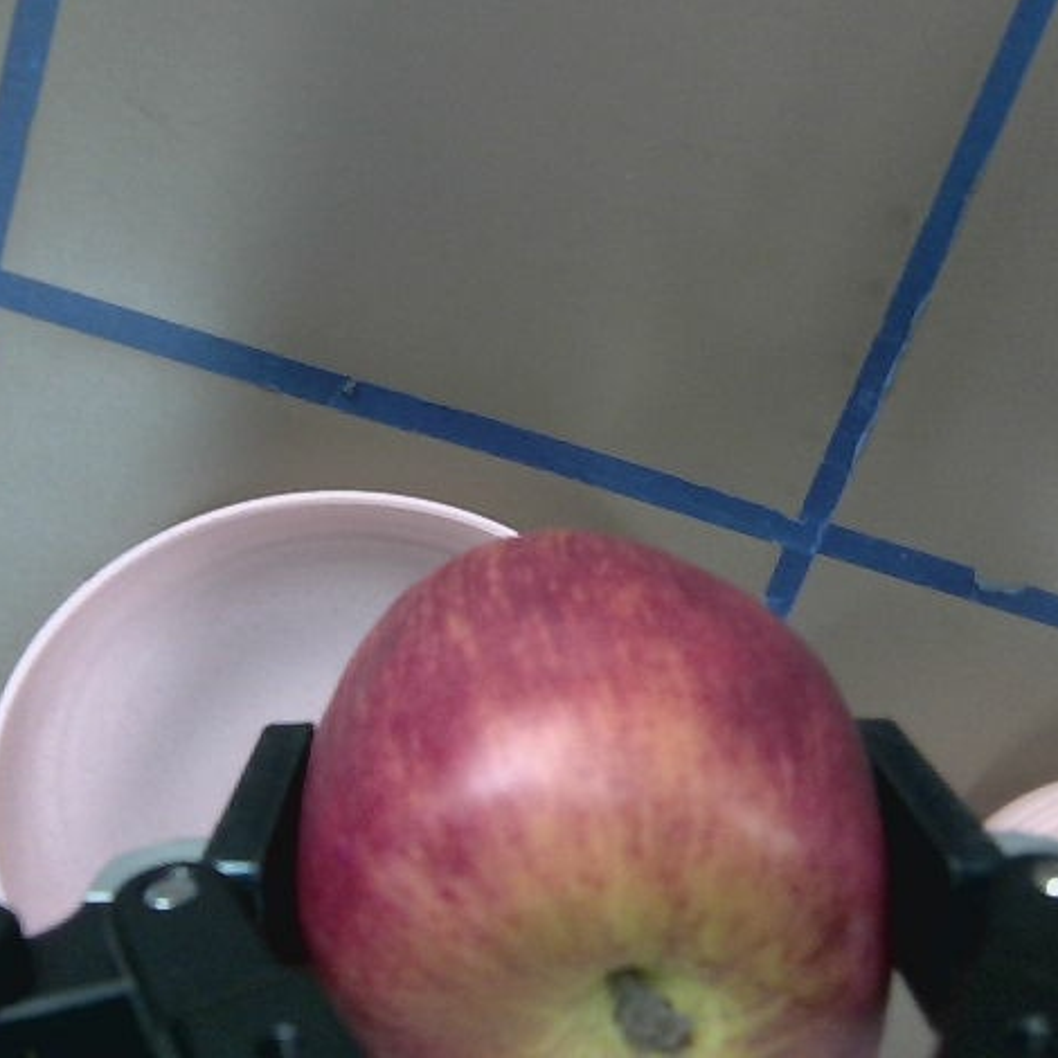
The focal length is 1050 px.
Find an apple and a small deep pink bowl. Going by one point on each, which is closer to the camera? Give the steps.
Apple: pixel (588, 834), depth ~ 11.1 cm
Small deep pink bowl: pixel (219, 631), depth ~ 29.4 cm
Comparison: 11.1 < 29.4
Closer to the camera: apple
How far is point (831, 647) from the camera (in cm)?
31.6
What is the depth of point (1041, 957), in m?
0.09
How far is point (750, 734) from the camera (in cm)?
11.9
